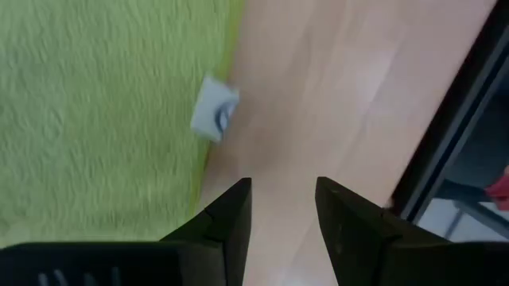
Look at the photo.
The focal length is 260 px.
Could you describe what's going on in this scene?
A gripper with two dark fingers reaches in from the bottom of a blurry view over a pale, pinkish-tan surface. A green cloth lies on the left, with a small whitish piece at its edge. On the right, the surface ends at a dark edge, with something red partly visible beyond it.
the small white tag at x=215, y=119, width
About 1.5cm.
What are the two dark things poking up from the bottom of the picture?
The gripper's fingers
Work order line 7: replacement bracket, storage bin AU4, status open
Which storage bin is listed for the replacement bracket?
Bin AU4
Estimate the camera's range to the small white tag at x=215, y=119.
About 10.6cm.
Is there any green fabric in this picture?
Yes, there is.
